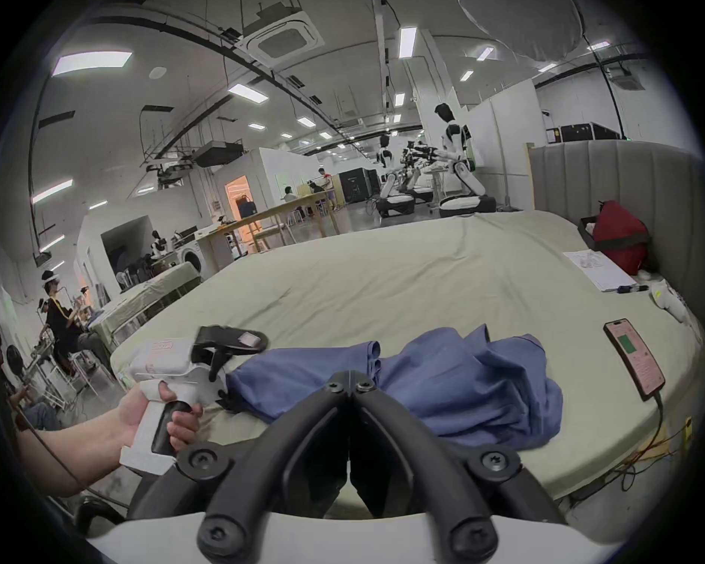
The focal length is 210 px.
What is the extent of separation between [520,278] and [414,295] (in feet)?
0.833

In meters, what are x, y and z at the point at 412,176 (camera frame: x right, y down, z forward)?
(1.418, -2.466, 4.481)

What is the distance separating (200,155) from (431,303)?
25.285ft

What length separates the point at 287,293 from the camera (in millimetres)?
623

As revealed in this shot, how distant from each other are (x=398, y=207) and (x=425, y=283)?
11.599 ft

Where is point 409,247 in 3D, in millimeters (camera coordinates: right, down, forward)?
(205, -124, 736)

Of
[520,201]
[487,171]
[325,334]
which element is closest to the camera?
[325,334]

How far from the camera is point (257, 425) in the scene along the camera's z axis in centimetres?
23.5

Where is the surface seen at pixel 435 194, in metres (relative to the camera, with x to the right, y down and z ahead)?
(1.829, -1.916, 4.205)

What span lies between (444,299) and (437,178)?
417.7cm

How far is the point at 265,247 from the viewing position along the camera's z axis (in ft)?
12.640

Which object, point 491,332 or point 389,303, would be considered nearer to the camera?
point 491,332

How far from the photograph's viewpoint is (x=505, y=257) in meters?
0.485

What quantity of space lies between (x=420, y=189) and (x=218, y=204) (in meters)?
7.247

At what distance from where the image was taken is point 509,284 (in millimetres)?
378

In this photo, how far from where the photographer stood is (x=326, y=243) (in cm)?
112.7

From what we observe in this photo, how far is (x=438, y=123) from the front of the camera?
4.271 metres

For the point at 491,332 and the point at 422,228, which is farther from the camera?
the point at 422,228

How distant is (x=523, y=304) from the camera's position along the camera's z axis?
31.3 cm

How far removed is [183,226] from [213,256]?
5.764 m

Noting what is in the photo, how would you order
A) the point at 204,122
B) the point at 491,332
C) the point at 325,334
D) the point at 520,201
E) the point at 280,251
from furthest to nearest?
1. the point at 204,122
2. the point at 520,201
3. the point at 280,251
4. the point at 325,334
5. the point at 491,332

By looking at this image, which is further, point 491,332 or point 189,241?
point 189,241

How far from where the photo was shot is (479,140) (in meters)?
2.729
